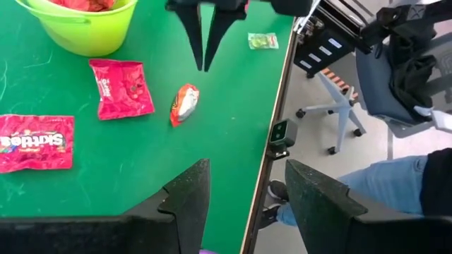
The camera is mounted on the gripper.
the red packet near <37, 137> distance from fingertips:
30.7 centimetres
